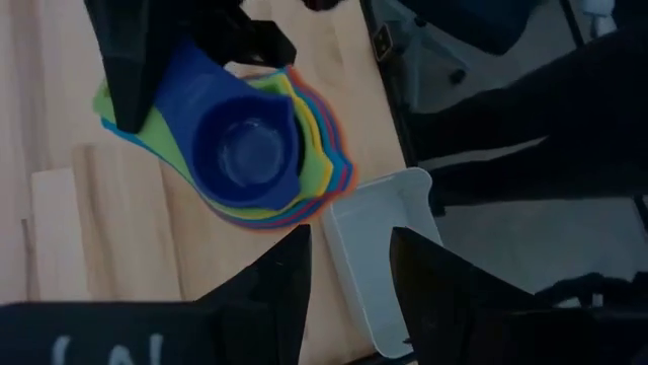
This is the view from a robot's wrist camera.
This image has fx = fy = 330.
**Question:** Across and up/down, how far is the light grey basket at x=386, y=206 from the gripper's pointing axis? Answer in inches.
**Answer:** 2.9 inches to the right and 5.2 inches down

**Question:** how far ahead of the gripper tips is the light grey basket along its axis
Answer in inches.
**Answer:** around 13.1 inches

